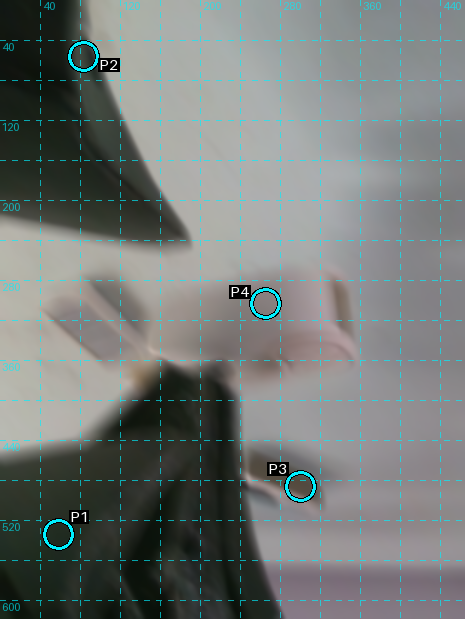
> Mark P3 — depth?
From the viewpoint of this photo, mark P3 is 40.7 centimeters away.
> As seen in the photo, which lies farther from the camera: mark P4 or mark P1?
Of the two, mark P4 and mark P1, the farther is mark P4.
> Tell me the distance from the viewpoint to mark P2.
Mark P2 has a depth from the camera of 7.0 centimeters.
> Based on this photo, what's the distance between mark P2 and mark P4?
The 3D distance between mark P2 and mark P4 comes to 8.1 centimeters.
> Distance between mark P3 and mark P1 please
Measured point to point, mark P3 and mark P1 are 37.5 centimeters apart.
